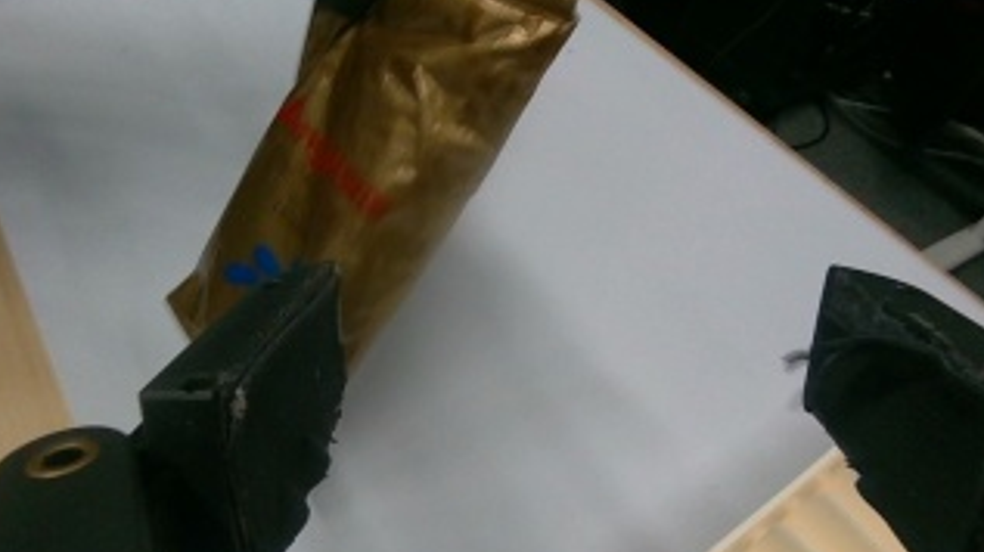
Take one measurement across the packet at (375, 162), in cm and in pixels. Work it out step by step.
Physical size ≈ 7.2 cm
Edges: (284, 107), (459, 213)
Apparent size = √((459 − 284)² + (213 − 107)²) = 205 px
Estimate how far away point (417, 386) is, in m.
0.324
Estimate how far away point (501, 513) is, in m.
0.290
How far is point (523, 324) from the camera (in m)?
0.361
